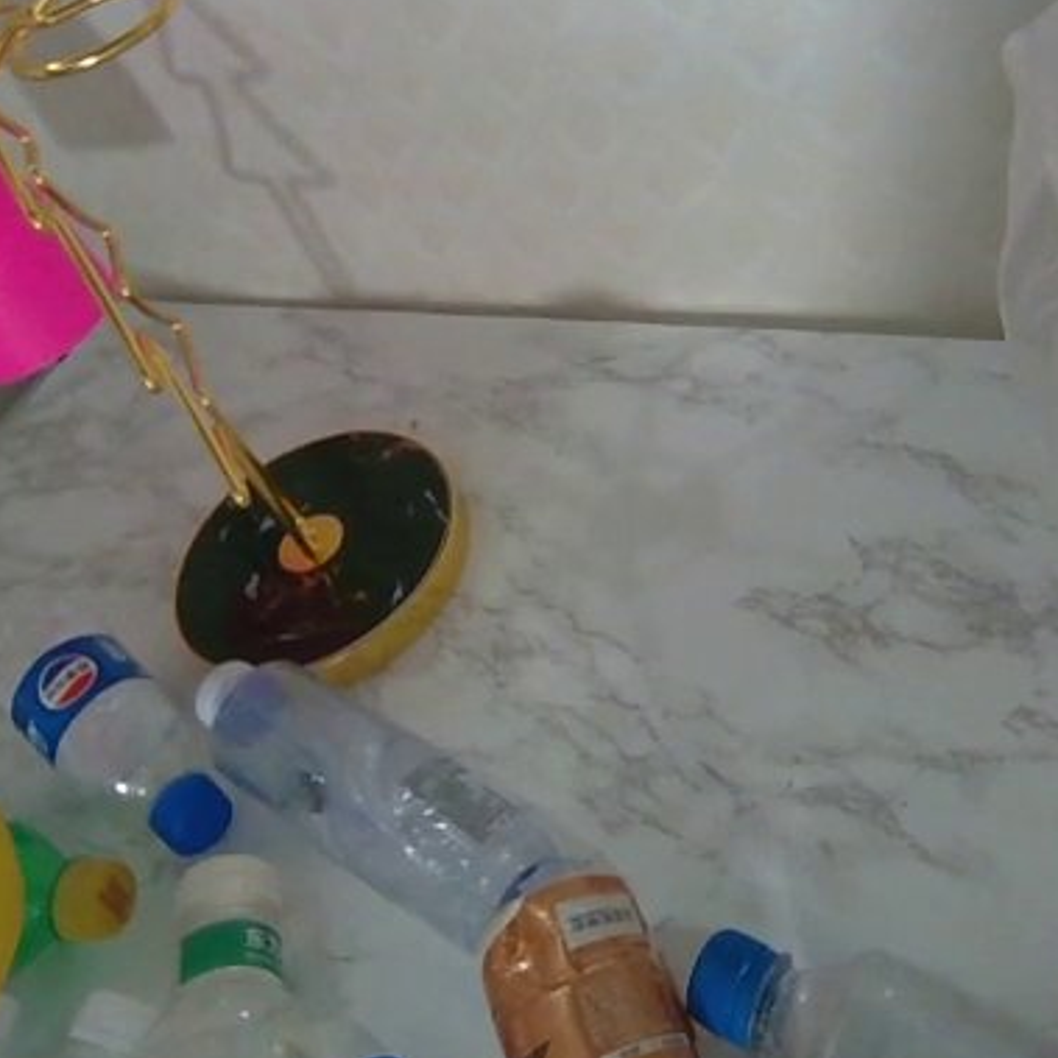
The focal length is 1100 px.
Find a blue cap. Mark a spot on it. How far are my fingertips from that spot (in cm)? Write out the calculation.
Where the fingertips would meet: at (556, 863), depth ≈ 9.3 cm
Blue cap: at (194, 813), depth ≈ 44.9 cm
Forward = object depth − fingertip depth = 44.9 − 9.3 = 35.6 cm
Right of the fingertips ≈ -14.7 cm
Down from the fingertips ≈ 11.8 cm
Straight-line distance = √(forward² + right² + down²) = √(35.6² + (-14.7)² + 11.8²) = 40.3 cm
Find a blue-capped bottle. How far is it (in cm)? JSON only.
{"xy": [87, 707], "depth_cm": 47.3}
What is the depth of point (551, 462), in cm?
56.5
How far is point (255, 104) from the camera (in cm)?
61.9
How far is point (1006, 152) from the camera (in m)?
0.465
